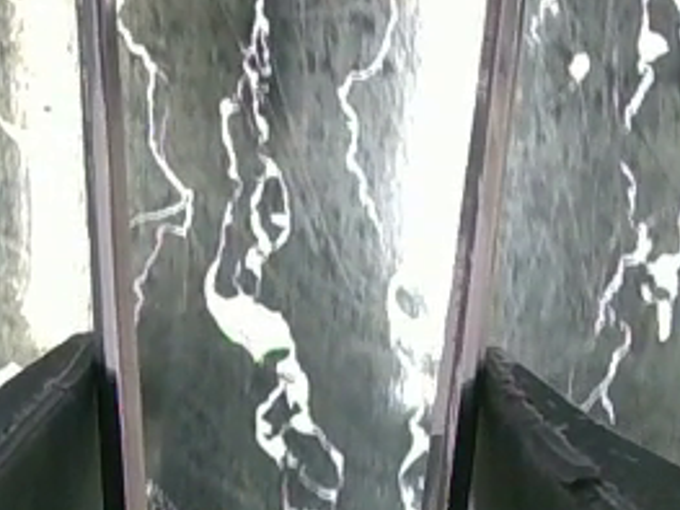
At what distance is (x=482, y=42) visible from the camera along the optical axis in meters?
0.282

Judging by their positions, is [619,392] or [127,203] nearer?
[127,203]

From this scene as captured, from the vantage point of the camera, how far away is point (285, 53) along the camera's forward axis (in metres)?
0.279

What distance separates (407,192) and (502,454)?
0.179m

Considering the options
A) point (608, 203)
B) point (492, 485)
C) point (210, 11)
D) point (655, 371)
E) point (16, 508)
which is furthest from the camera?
point (655, 371)

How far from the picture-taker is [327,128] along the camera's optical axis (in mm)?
288

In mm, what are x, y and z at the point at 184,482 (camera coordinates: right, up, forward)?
(-50, -73, 326)

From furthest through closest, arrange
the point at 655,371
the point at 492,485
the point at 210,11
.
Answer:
the point at 655,371
the point at 210,11
the point at 492,485

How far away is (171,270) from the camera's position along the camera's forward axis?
0.983 feet

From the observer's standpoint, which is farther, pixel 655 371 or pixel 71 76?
pixel 655 371

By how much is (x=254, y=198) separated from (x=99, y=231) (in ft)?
0.150

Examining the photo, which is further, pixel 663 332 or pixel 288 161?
pixel 663 332

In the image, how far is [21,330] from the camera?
30.3 centimetres

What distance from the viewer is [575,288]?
1.023 feet

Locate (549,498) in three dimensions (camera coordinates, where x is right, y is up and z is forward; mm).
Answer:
(20, -24, 100)

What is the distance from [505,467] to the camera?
0.121 m

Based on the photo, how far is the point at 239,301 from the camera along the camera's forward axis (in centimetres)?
30.5

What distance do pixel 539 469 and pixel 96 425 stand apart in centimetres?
5.9

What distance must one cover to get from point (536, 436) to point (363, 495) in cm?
23.3

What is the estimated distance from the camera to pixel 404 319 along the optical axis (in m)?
0.311

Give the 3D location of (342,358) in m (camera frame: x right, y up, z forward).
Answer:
(0.001, -0.032, 0.314)

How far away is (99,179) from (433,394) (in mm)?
123
